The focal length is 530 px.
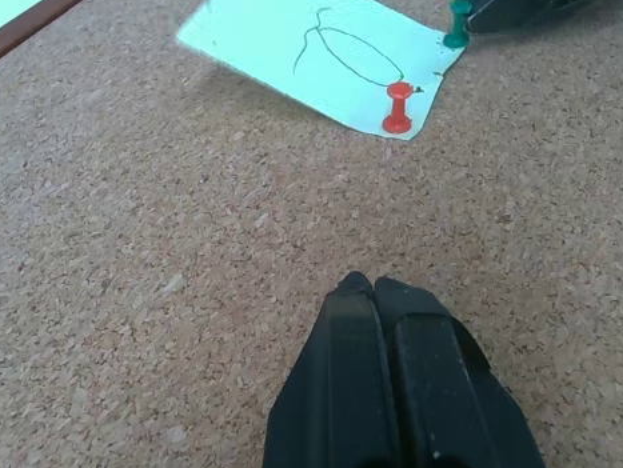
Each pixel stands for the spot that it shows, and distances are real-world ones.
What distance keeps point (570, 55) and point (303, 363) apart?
5.15 inches

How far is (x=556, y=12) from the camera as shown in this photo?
169mm

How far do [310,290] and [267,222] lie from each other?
2.4 centimetres

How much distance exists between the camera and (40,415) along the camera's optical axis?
0.337 ft

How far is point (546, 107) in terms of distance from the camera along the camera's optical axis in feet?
0.457

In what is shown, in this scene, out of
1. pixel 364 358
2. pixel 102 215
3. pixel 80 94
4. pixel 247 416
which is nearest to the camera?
pixel 364 358

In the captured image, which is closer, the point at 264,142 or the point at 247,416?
the point at 247,416

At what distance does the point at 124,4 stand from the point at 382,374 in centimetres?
21.8

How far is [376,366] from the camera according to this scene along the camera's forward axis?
68 millimetres

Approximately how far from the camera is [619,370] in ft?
0.293

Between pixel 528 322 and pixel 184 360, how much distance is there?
0.068 m

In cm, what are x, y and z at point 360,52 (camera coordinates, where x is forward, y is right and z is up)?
(16.0, 1.5, 5.5)

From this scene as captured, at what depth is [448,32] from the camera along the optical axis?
172 millimetres

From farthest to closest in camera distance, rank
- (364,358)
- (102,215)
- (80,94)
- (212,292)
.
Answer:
1. (80,94)
2. (102,215)
3. (212,292)
4. (364,358)

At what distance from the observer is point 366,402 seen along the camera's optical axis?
62 mm

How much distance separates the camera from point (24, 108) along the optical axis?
183 millimetres

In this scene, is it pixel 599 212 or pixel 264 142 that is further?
pixel 264 142

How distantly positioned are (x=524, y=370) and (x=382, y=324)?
0.105 feet

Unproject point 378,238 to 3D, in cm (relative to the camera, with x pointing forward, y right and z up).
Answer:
(11.9, 1.5, -0.1)

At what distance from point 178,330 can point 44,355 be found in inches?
1.16

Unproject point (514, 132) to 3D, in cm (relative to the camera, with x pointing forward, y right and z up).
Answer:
(13.5, 5.2, 2.6)

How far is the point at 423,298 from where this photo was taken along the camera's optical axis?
89 millimetres

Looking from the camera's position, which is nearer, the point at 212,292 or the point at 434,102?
the point at 212,292
